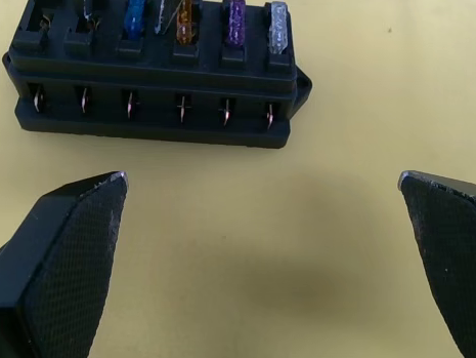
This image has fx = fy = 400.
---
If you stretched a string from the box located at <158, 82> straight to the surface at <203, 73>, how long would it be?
The distance separating the box located at <158, 82> and the surface at <203, 73> is roughly 0.6 in.
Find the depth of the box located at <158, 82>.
Seen from the camera, the box located at <158, 82> lies at a depth of 4.9 in.
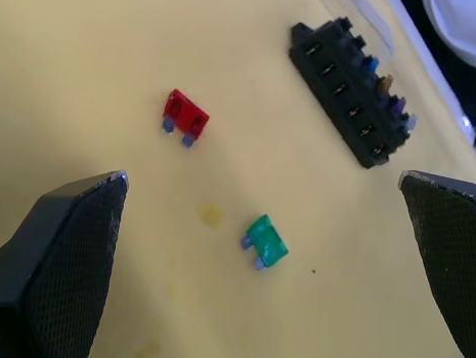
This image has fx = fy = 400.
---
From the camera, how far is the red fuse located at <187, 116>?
The scene depth at the red fuse located at <187, 116> is 5.8 in.
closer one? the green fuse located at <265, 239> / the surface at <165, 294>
For the green fuse located at <265, 239> versus the surface at <165, 294>, closer to the camera is the surface at <165, 294>.
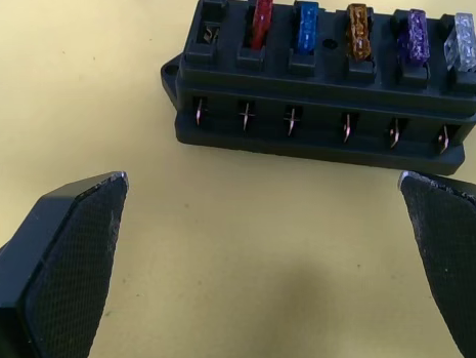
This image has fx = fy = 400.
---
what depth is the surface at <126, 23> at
The surface at <126, 23> sits 6.9 in from the camera.
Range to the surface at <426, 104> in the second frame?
The range from the camera to the surface at <426, 104> in the second frame is 16.8 in.
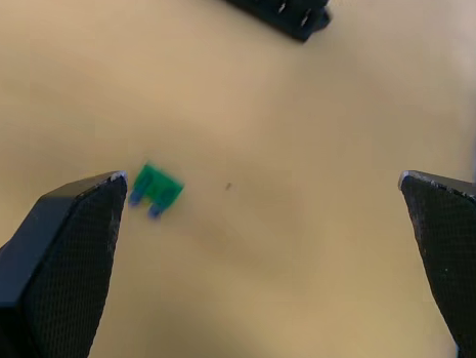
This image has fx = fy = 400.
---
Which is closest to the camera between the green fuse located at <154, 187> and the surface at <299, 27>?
Comparing how far the green fuse located at <154, 187> and the surface at <299, 27> are from the camera, the nearer is the green fuse located at <154, 187>.
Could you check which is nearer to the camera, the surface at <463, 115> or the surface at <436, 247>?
Comparing the surface at <463, 115> and the surface at <436, 247>, the smaller distance from the camera belongs to the surface at <436, 247>.
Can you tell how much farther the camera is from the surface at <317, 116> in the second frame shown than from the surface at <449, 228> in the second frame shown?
Behind the surface at <449, 228> in the second frame shown, at a greater camera distance, sits the surface at <317, 116> in the second frame shown, by 6.2 in.
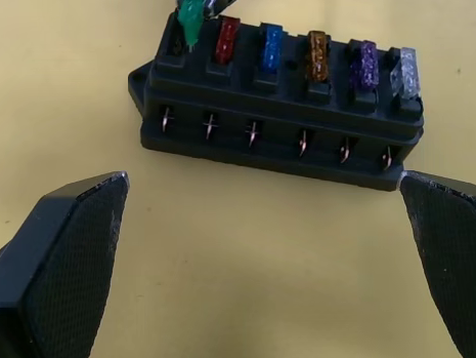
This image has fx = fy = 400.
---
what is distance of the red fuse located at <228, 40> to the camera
Relative to the camera, the red fuse located at <228, 40> sits at a depth of 5.3 in.
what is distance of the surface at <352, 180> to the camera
The camera sees the surface at <352, 180> at a depth of 6.0 in.
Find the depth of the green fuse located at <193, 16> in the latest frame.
The depth of the green fuse located at <193, 16> in the latest frame is 4.7 in.
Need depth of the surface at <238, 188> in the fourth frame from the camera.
The distance between the lens and the surface at <238, 188> in the fourth frame is 7.2 in.
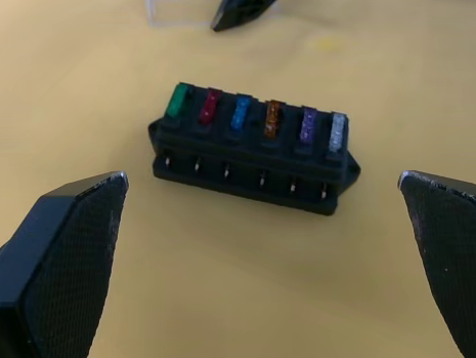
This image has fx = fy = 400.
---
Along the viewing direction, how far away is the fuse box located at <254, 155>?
From the viewpoint of this photo, the fuse box located at <254, 155> is 7.0 in away.
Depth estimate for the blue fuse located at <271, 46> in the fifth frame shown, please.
Looking through the camera, the blue fuse located at <271, 46> in the fifth frame shown is about 5.4 in away.
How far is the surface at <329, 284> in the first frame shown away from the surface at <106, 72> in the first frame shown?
Measured point to point, the surface at <329, 284> in the first frame shown and the surface at <106, 72> in the first frame shown are 3.6 in apart.
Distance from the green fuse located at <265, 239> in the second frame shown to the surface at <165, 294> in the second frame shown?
The Euclidean distance from the surface at <165, 294> in the second frame shown to the green fuse located at <265, 239> in the second frame shown measures 1.9 in.
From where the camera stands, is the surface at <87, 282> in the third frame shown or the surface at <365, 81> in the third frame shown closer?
Depth-wise, of the surface at <87, 282> in the third frame shown and the surface at <365, 81> in the third frame shown, the nearer is the surface at <87, 282> in the third frame shown.
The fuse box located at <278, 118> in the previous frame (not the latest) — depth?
The camera is separated from the fuse box located at <278, 118> in the previous frame (not the latest) by 5.4 in.
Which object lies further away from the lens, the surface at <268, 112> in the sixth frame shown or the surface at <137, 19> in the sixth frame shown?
When the surface at <268, 112> in the sixth frame shown and the surface at <137, 19> in the sixth frame shown are compared by camera distance, the farther is the surface at <137, 19> in the sixth frame shown.
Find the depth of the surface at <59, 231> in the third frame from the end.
The range from the camera to the surface at <59, 231> in the third frame from the end is 2.6 in.
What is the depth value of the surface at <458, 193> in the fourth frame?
The distance between the lens and the surface at <458, 193> in the fourth frame is 3.2 in.
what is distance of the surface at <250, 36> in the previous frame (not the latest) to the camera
The scene depth at the surface at <250, 36> in the previous frame (not the latest) is 5.7 in.
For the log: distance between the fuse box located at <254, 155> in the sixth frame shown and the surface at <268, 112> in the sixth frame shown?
The distance of the fuse box located at <254, 155> in the sixth frame shown from the surface at <268, 112> in the sixth frame shown is about 0.9 in.
